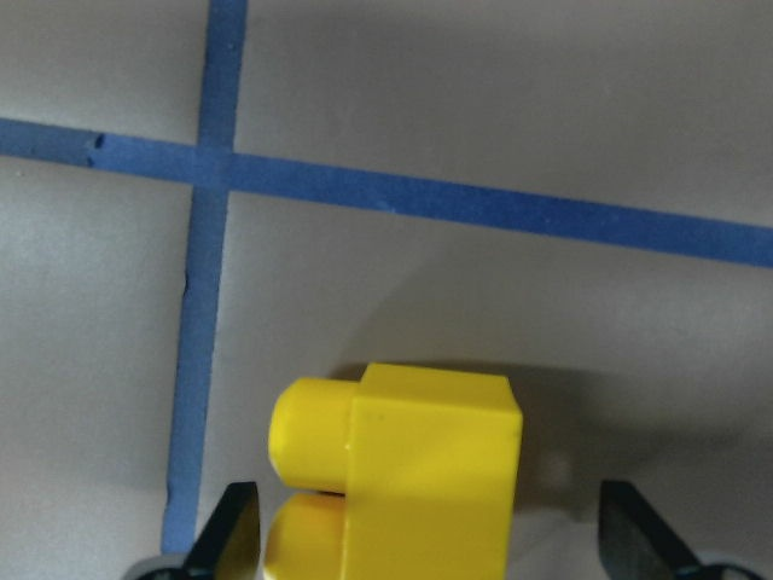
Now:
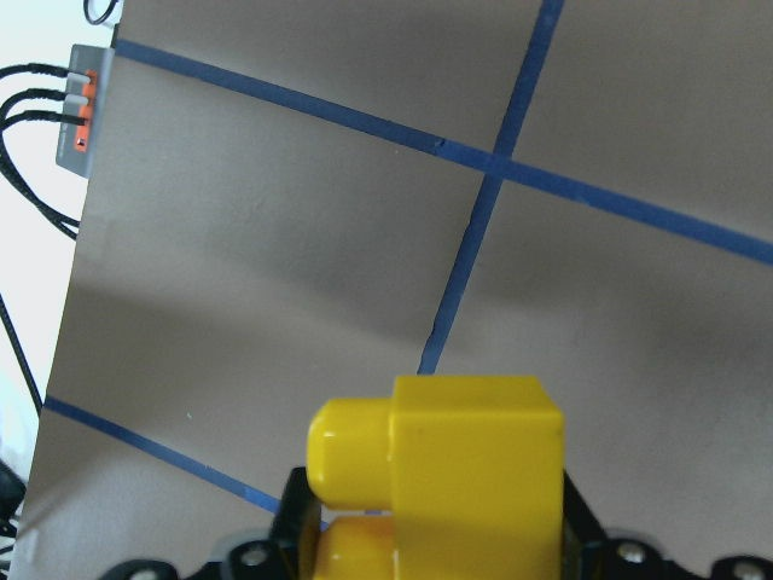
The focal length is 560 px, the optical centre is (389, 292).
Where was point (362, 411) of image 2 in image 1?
moved
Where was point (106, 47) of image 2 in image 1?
out of view
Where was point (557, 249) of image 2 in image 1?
[357, 306]
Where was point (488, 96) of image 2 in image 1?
[163, 35]
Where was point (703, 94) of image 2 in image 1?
out of view
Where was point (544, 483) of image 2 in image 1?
moved
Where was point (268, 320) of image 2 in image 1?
out of view
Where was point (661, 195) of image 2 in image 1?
[522, 170]
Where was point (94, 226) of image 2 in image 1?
out of view
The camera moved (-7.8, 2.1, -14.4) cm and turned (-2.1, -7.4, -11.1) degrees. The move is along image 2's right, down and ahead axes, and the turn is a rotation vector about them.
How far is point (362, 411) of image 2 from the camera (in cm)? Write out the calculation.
Same point in image 1: it moved, so can't triangulate
Depth by eye ~ 13.6 cm
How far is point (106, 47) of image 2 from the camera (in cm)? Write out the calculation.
Same point in image 1: out of view, so can't triangulate
Depth by eye ~ 38.1 cm
